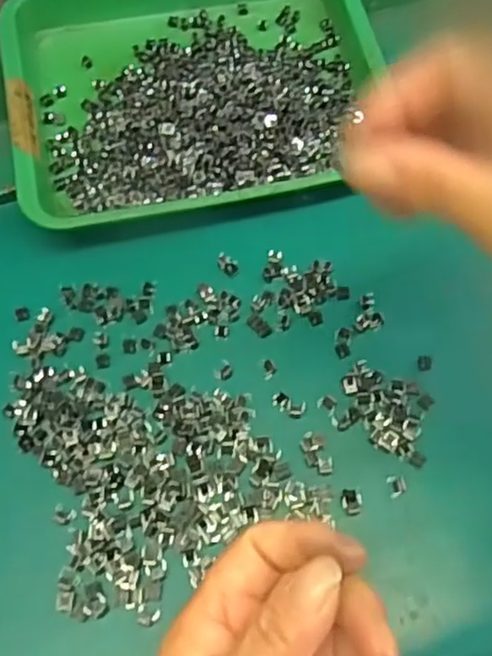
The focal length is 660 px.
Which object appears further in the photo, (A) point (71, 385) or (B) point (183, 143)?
(B) point (183, 143)

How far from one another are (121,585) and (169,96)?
0.262 meters

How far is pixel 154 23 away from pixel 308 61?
0.100m

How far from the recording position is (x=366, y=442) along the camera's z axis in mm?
304

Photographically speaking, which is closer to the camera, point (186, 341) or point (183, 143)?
point (186, 341)

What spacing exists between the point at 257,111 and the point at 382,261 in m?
0.115

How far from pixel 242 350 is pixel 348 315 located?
57mm

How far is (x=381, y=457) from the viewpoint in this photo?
0.301 m

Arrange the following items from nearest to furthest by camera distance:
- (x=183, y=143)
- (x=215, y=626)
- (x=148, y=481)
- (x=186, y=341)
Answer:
1. (x=215, y=626)
2. (x=148, y=481)
3. (x=186, y=341)
4. (x=183, y=143)

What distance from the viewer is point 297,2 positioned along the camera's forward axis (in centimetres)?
42.1

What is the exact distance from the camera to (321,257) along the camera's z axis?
0.347m

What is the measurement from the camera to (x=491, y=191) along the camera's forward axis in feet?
0.645

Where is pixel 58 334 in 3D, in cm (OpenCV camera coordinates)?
(-9.3, 0.3, 33.2)

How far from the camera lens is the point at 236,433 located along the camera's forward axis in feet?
1.002

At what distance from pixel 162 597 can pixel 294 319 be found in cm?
14.1

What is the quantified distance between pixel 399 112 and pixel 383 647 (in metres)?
0.169

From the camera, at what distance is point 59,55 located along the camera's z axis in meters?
0.402

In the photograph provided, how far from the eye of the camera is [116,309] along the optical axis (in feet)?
1.114

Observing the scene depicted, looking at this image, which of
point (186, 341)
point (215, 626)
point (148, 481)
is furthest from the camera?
point (186, 341)

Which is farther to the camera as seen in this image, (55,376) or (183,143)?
(183,143)

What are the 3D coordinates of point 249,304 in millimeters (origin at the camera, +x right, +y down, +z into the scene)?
(2, -12, 338)

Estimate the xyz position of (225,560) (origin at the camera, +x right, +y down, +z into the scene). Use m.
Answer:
(-0.007, 0.084, 0.243)

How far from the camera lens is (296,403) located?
1.026 ft
